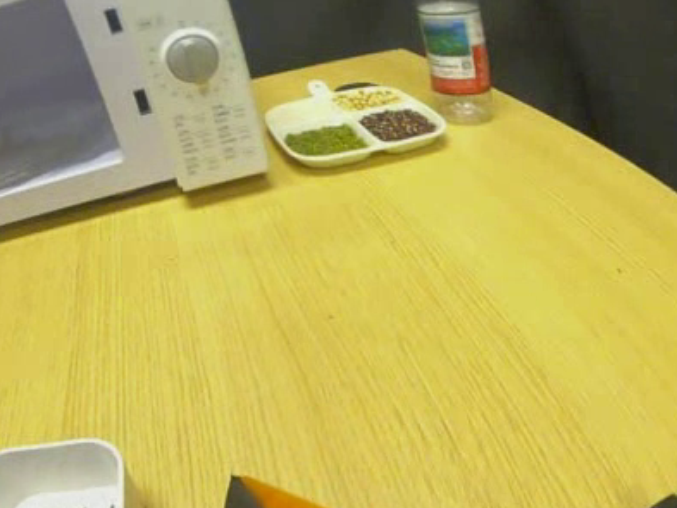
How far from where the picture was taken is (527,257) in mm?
341

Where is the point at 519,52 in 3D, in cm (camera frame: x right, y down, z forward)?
(33.0, -35.6, 84.1)

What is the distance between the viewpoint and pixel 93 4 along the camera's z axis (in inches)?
12.88

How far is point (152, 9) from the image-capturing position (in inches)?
13.33

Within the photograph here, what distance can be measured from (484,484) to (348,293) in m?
0.15

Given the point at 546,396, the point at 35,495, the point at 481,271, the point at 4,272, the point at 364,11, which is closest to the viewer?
the point at 35,495

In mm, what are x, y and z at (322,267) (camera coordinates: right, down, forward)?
(-9, 9, 349)

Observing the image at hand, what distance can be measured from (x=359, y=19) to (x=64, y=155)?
0.57m

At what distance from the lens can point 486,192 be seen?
40.9 centimetres

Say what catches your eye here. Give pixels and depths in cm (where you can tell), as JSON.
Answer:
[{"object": "small divided dish", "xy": [354, 128], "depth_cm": 51.2}, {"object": "microwave", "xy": [16, 92], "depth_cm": 39.1}, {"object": "desk", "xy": [376, 322], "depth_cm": 30.4}, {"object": "clear bottle", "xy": [448, 28]}, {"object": "white tray", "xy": [21, 495], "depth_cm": 19.8}, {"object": "round knob", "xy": [190, 54], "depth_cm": 36.5}]

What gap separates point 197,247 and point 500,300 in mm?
206

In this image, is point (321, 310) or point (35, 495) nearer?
point (35, 495)

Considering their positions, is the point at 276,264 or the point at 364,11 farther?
the point at 364,11

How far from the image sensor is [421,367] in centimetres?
27.4

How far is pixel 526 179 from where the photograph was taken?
0.42m

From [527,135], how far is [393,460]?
0.37m

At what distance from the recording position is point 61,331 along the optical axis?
0.31 meters

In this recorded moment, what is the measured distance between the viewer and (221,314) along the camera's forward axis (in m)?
0.32
